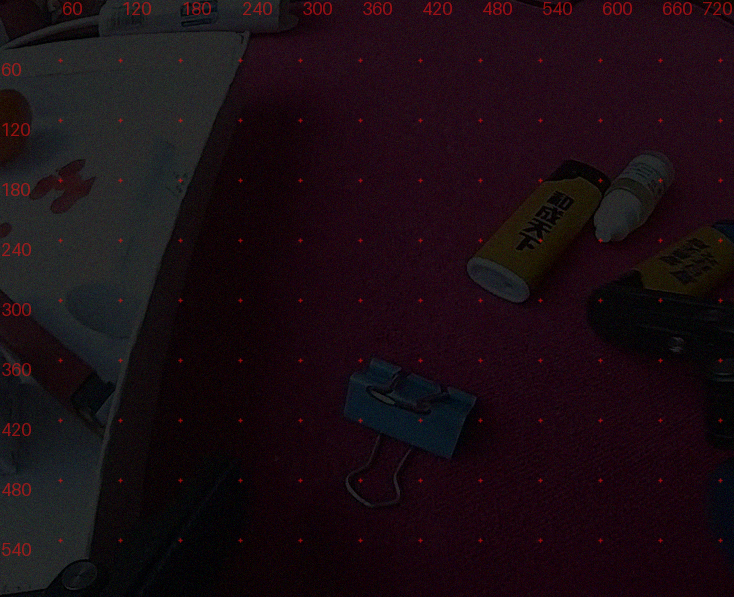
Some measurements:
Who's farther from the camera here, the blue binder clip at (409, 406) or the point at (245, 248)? the point at (245, 248)
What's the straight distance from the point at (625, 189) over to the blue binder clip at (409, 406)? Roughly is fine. 0.13 meters
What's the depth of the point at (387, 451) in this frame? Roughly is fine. 0.15 meters
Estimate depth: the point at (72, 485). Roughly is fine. 0.13 meters
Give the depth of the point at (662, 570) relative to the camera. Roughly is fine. 0.12 meters
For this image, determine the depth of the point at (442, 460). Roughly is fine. 0.14 meters
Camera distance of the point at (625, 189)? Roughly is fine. 0.20 meters
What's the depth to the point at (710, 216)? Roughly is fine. 0.22 meters
